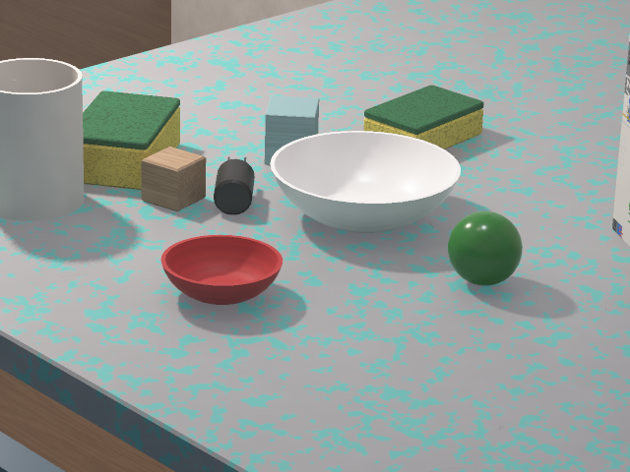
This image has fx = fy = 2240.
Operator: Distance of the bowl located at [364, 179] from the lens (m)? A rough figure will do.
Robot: 1.7
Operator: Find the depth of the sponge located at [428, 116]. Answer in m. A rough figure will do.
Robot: 1.8
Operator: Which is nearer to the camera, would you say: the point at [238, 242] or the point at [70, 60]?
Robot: point at [238, 242]
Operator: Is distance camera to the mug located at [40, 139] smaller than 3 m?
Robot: yep
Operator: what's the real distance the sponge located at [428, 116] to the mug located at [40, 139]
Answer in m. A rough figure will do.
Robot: 0.3
